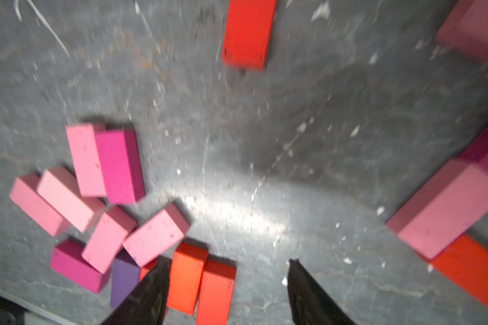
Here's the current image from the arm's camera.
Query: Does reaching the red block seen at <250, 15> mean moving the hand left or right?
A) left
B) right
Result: B)
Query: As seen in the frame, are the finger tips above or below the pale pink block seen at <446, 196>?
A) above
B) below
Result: B)
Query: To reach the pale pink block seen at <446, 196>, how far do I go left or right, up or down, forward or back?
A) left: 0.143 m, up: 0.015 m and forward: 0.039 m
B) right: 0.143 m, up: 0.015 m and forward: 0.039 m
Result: B)
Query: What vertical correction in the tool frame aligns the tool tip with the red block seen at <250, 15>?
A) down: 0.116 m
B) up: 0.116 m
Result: B)
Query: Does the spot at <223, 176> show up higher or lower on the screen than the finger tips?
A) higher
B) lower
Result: A)
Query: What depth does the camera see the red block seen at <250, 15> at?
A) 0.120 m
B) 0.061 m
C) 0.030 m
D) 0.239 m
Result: A)
